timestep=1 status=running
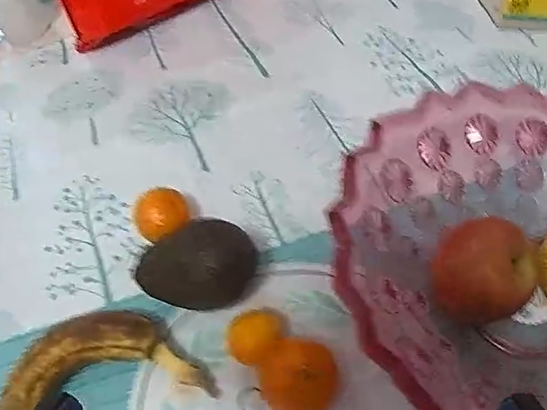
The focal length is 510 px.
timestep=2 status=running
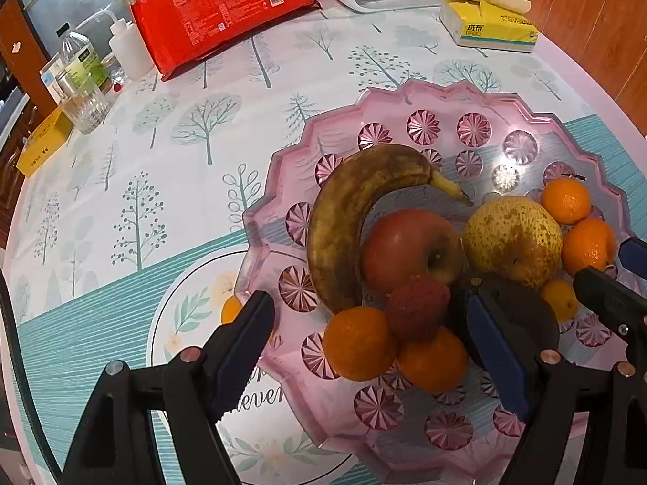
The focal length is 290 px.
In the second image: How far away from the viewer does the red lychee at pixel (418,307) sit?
~133 millimeters
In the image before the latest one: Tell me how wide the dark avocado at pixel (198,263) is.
~69 millimeters
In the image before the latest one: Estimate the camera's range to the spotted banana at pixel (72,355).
~289 millimeters
